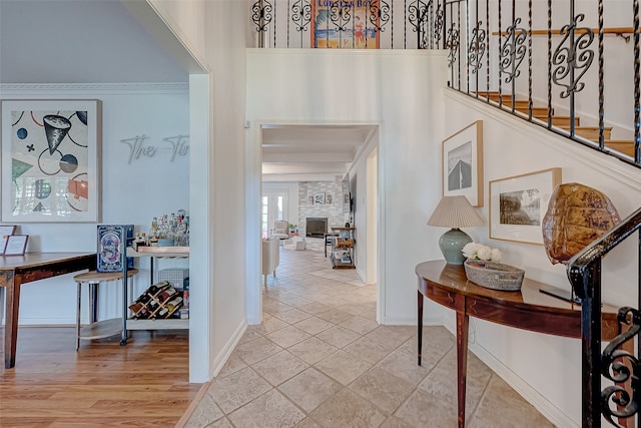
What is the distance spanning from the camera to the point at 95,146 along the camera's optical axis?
259 cm

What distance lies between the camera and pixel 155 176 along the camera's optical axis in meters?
2.65

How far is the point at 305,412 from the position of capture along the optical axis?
1481mm

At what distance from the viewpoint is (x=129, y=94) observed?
8.67 feet

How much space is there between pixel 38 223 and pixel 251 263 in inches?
88.0

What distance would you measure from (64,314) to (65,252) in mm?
653

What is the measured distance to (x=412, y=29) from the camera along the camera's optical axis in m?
4.00

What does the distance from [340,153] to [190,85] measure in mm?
4017

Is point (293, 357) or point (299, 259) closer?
point (293, 357)

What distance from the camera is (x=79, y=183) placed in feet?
8.55

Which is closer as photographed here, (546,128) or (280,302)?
(546,128)

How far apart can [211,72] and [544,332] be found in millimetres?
2408

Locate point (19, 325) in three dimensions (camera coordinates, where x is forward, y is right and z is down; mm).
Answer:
(2584, -3090, 1142)

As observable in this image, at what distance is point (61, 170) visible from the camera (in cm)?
260

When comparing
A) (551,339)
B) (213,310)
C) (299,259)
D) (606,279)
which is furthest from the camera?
(299,259)

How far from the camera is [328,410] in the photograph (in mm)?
1495

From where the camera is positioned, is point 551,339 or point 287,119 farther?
point 287,119

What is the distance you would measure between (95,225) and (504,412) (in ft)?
12.4

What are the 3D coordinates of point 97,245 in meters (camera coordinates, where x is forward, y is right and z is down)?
(2.43, -2.15, 0.30)

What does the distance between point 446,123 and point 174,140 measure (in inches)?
112

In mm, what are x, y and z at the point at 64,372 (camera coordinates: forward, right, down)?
(1880, -1912, 1182)

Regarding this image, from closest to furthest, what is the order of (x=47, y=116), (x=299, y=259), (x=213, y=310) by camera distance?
1. (x=213, y=310)
2. (x=47, y=116)
3. (x=299, y=259)

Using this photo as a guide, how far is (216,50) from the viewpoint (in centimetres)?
190
